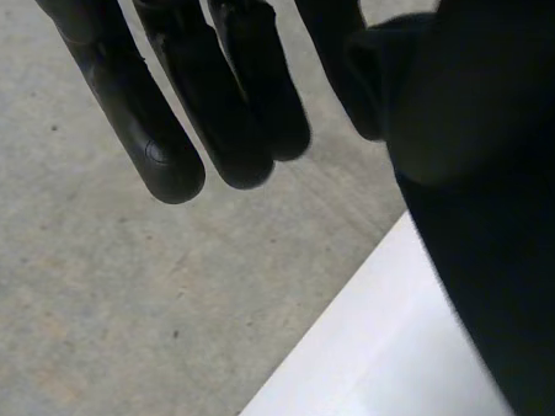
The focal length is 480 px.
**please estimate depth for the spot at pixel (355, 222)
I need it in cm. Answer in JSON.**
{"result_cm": 52.2}

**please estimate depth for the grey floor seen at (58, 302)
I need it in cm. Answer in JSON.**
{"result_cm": 53.0}

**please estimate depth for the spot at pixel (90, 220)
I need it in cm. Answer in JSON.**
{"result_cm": 53.9}

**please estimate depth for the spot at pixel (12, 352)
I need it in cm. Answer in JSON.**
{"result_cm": 52.6}

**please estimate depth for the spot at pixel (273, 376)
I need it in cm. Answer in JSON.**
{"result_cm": 50.4}

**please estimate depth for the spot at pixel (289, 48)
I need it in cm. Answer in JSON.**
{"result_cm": 55.1}

